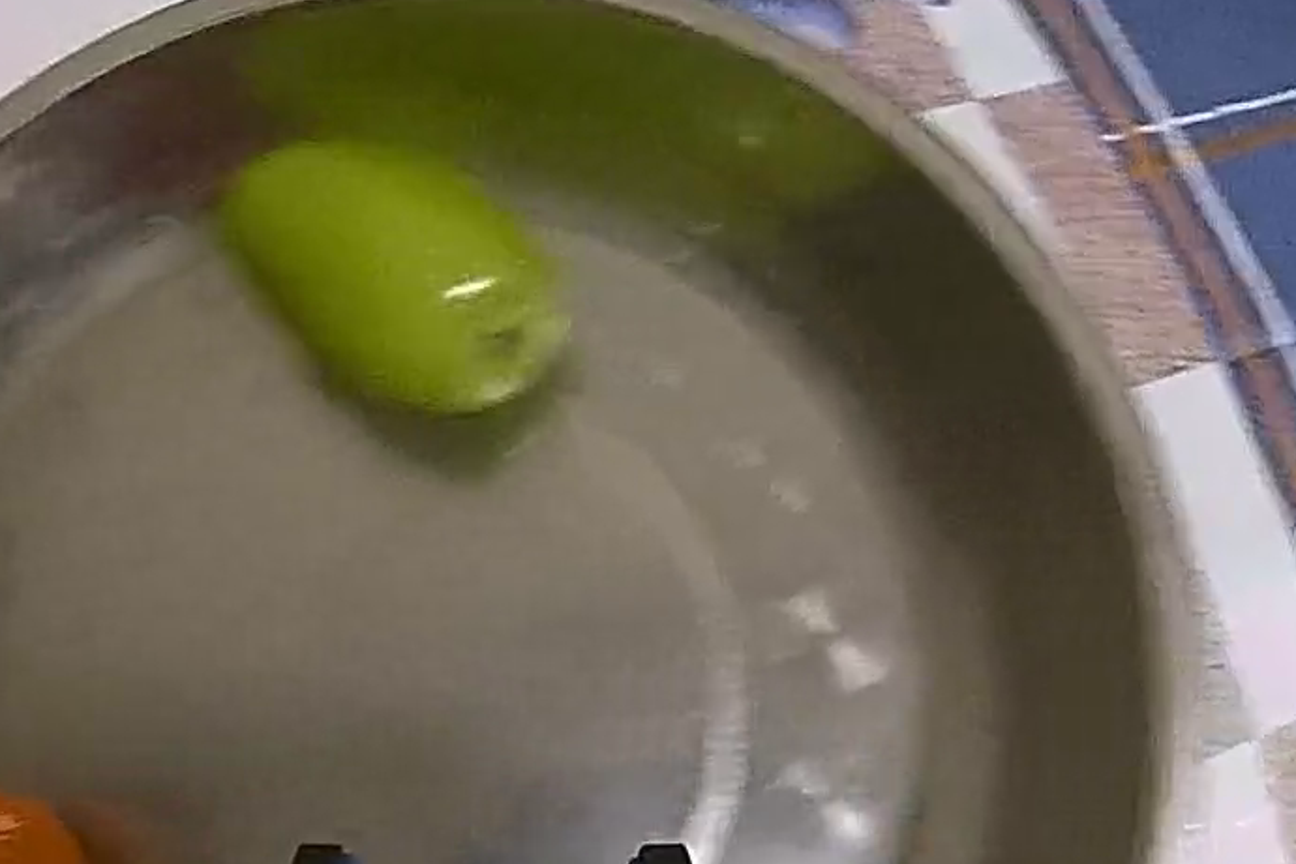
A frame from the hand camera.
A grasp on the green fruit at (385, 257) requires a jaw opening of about 36 millimeters.
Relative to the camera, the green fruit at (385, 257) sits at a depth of 162 millimeters.
